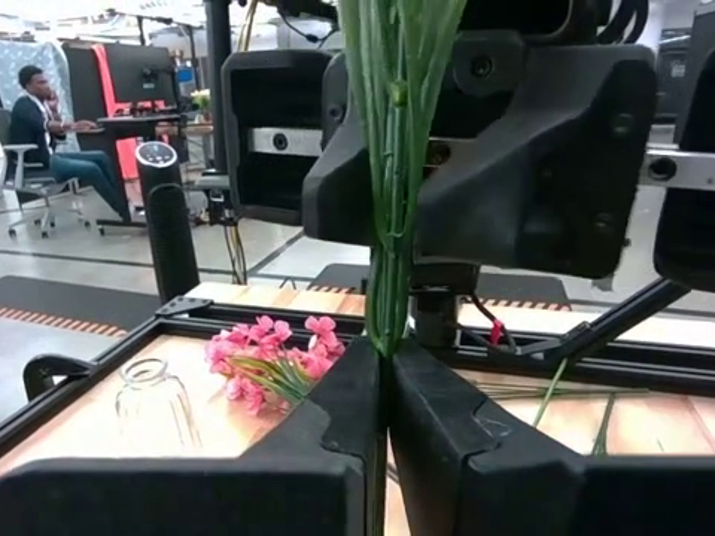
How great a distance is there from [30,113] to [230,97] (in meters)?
4.39

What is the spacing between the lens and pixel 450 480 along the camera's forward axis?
0.204 feet

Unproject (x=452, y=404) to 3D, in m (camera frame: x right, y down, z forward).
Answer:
(0.014, 0.020, 0.073)

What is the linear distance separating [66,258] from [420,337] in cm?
372.5

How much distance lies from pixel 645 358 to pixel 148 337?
60.0cm

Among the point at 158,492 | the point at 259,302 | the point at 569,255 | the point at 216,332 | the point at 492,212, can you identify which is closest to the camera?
the point at 158,492

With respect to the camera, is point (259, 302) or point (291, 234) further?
point (291, 234)

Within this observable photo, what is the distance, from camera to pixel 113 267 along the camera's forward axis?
130.34 inches

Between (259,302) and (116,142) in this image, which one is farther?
(116,142)

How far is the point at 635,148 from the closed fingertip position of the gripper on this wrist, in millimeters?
80

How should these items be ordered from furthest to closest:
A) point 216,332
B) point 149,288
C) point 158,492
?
point 149,288
point 216,332
point 158,492

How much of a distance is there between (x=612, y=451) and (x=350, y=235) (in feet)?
1.40

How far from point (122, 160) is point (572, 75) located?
14.426 feet

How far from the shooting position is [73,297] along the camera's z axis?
286.0 cm

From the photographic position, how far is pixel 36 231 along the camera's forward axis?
13.594 feet

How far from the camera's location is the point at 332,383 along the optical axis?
0.08 m

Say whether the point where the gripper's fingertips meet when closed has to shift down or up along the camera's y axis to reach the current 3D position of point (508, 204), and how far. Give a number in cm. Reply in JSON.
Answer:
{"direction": "up", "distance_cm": 3.3}

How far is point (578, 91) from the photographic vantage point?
116 millimetres

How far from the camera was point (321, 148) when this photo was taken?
0.16 meters

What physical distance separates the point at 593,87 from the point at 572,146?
0.01m

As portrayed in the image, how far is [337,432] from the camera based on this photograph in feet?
0.21

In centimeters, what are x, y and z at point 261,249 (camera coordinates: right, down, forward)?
(-73.7, -14.1, 365.8)

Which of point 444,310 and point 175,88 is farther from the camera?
point 175,88

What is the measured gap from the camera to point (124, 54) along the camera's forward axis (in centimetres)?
376.3

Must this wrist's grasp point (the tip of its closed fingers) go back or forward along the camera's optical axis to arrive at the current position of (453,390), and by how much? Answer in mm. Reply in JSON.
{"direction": "back", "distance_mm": 32}

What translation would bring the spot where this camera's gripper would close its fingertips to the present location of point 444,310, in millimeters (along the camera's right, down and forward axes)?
(93, 28, 444)

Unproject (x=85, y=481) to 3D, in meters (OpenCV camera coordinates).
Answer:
(-0.020, 0.016, 0.034)
